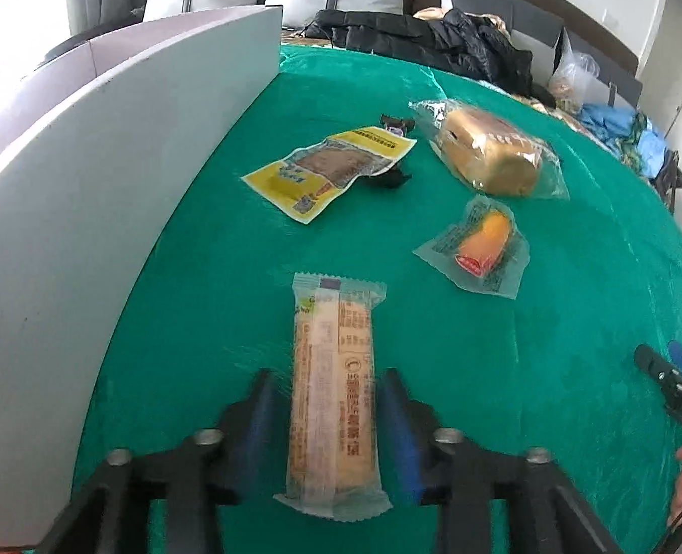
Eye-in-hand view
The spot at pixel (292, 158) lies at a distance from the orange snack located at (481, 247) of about 14cm.
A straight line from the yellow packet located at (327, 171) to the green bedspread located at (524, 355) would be 16cm long.
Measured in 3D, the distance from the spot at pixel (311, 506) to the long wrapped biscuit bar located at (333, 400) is 4cm.
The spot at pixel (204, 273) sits 15cm from the camera.
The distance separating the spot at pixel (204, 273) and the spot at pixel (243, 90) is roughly 19cm.
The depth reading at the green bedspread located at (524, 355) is 14cm.
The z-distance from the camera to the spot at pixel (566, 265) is 19cm.
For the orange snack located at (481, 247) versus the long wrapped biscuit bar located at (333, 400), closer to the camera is the long wrapped biscuit bar.
